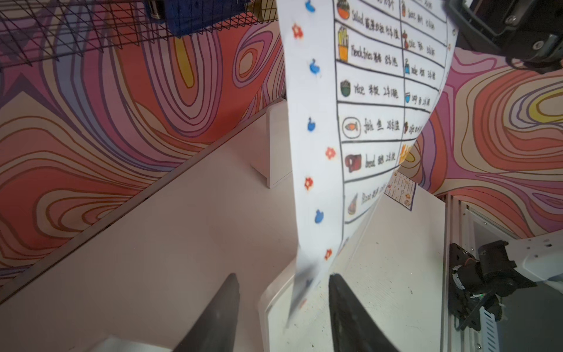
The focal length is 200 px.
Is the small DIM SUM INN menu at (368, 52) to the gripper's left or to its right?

right

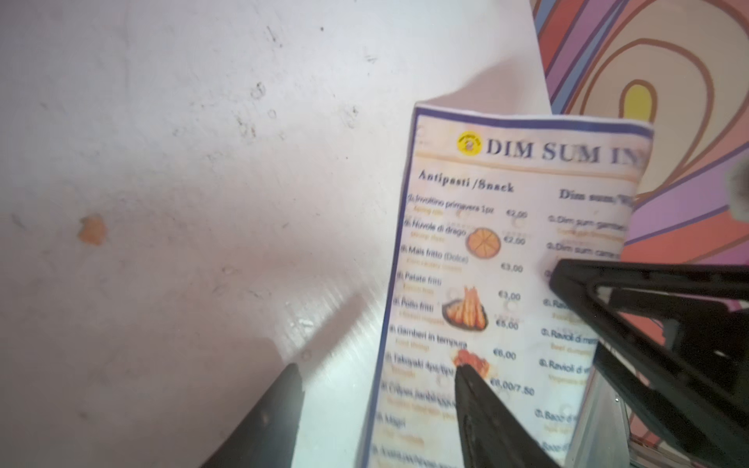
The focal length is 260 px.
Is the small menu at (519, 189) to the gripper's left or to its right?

right

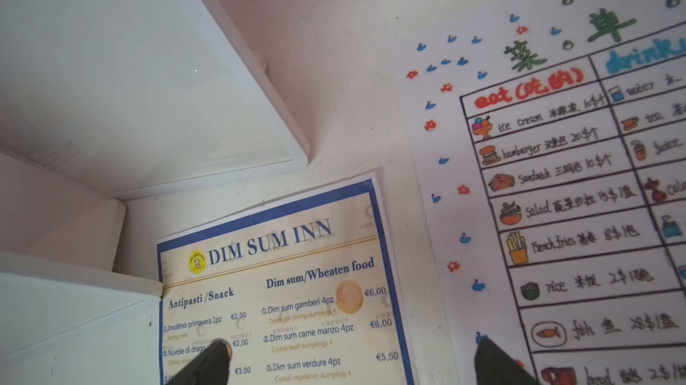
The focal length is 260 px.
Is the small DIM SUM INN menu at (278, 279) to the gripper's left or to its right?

left

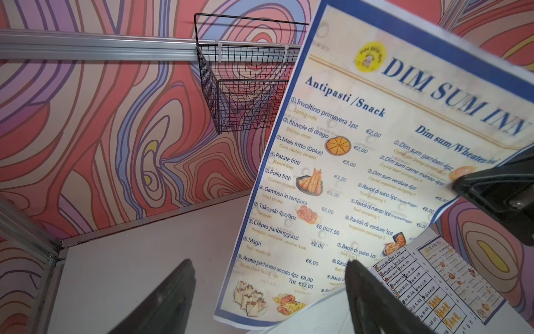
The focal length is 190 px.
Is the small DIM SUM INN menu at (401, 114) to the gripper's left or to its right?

right

